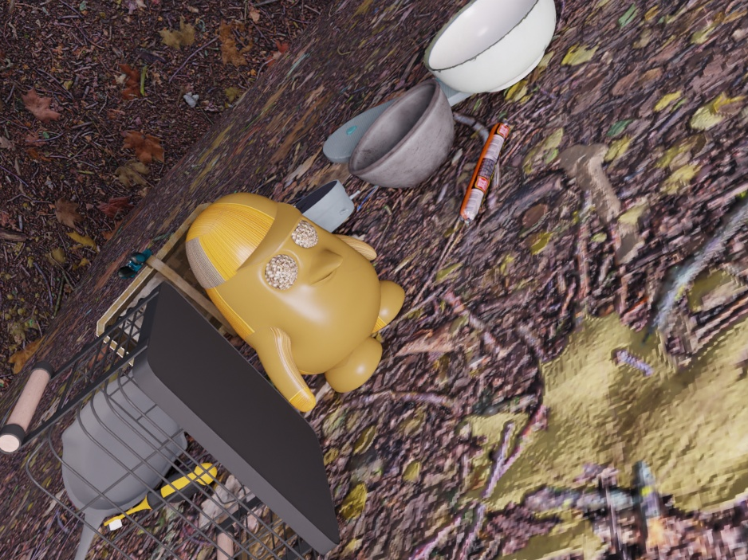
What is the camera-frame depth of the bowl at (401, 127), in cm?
87.6
